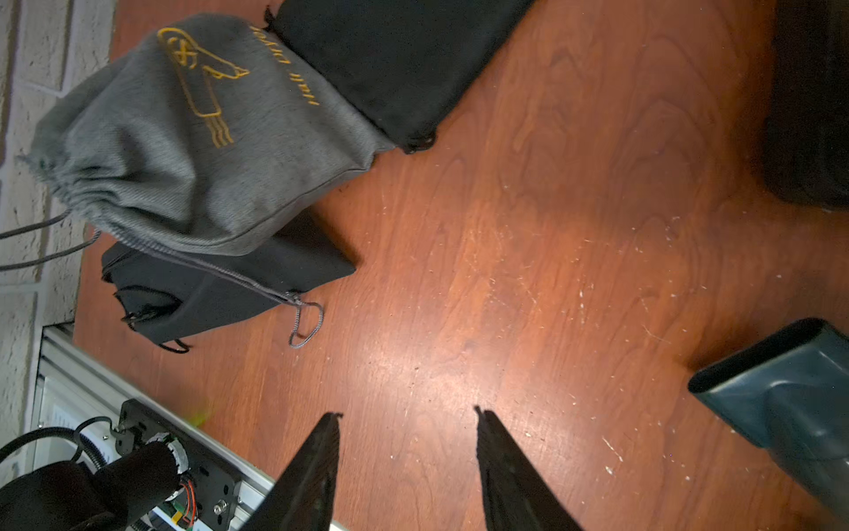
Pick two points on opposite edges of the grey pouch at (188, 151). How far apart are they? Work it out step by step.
True size ≈ 19.3 cm
Edges: (91, 222), (308, 66)
Size in pixels = √((308 − 91)² + (222 − 66)²) = 267 px
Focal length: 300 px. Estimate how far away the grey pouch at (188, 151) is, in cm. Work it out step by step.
Distance = focal length × true size ÷ size in pixels = 300 × 19.3 ÷ 267 = 21.7 cm
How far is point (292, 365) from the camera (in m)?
0.30
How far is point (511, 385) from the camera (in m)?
0.24
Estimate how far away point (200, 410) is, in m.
0.35
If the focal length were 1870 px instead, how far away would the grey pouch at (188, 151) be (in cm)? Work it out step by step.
Distance = focal length × true size ÷ size in pixels = 1870 × 19.3 ÷ 267 = 135.2 cm
